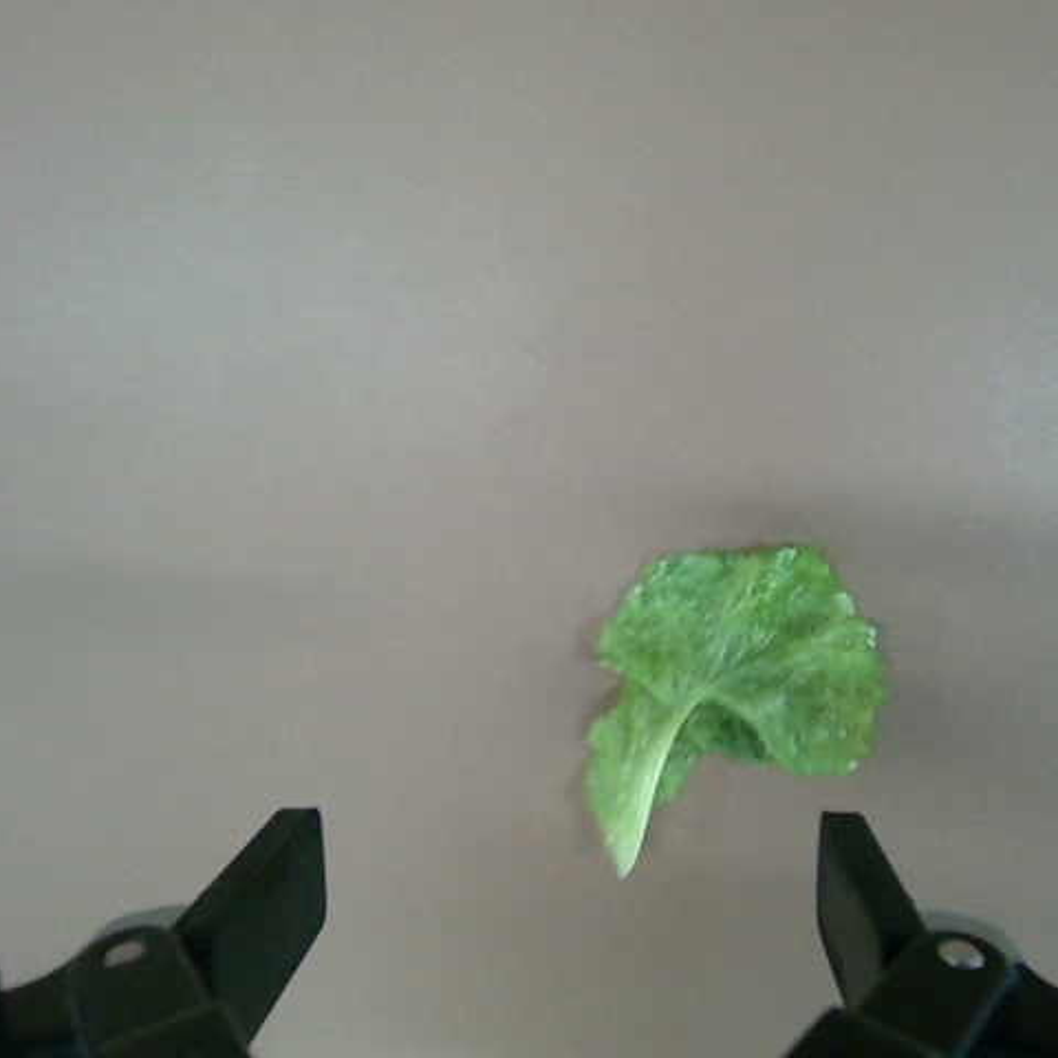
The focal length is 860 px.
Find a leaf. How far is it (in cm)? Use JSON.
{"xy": [741, 651], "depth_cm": 39.7}
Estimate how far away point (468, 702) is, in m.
0.413
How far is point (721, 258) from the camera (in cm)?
38.6
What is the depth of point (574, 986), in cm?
43.6
